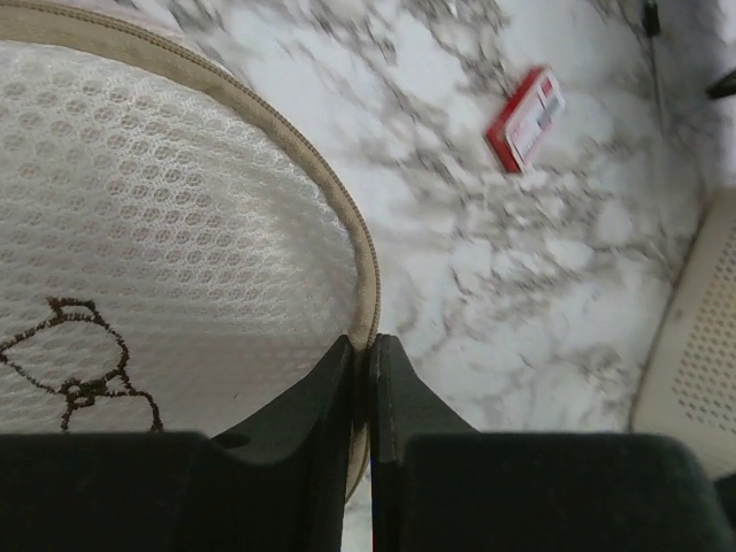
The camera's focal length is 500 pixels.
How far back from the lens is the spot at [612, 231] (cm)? 46.4 centimetres
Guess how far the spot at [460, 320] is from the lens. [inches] 14.0 inches
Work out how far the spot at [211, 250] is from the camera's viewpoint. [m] 0.147 metres
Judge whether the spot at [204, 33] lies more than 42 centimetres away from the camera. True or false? false
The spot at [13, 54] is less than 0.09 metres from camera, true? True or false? false
